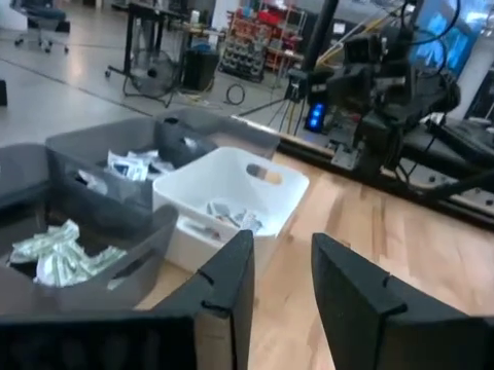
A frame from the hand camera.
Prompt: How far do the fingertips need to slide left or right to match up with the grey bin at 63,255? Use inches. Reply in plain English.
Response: Estimate: 6.9 in left.

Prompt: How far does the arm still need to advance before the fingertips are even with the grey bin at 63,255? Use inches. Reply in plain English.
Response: 5.9 in from the fingertips.

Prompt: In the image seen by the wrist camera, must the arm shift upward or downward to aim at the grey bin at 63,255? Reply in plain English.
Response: That's a move down.

